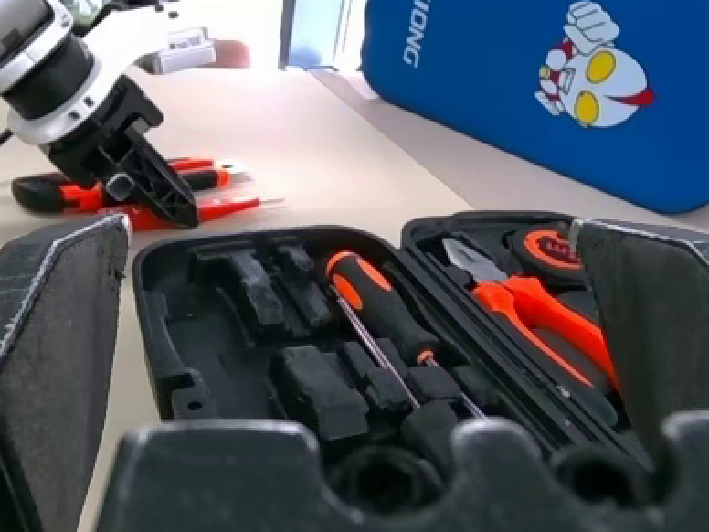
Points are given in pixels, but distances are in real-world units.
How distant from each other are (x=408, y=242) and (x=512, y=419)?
132 mm

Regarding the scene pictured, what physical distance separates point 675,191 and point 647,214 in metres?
0.027

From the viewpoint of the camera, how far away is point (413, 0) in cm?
66.2

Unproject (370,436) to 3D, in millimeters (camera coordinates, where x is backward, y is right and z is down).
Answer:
(-284, 6, 65)

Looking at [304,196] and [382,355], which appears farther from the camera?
[304,196]

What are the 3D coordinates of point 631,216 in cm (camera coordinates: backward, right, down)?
(-56.4, 21.2, -3.9)

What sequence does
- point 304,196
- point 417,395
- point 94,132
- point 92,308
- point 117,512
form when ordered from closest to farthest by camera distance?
point 117,512, point 92,308, point 417,395, point 94,132, point 304,196

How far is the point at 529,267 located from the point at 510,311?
0.057 meters

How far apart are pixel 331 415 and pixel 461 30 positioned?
1.515 ft

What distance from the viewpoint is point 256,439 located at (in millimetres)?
51

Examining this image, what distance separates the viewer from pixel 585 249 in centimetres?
10.2

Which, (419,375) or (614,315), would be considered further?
(419,375)

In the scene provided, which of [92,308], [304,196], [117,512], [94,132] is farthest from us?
[304,196]

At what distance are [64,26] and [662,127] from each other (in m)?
0.437

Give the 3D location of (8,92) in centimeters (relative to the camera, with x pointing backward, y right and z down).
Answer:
(-34.1, -17.2, -8.7)

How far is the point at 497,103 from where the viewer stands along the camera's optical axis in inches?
24.99

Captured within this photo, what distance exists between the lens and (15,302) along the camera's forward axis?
65 millimetres

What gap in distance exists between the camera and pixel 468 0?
627 millimetres

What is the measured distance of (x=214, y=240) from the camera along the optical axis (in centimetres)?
36.7

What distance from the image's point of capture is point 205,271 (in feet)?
1.184

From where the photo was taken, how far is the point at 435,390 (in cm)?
30.1

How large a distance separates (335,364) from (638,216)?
0.346 meters
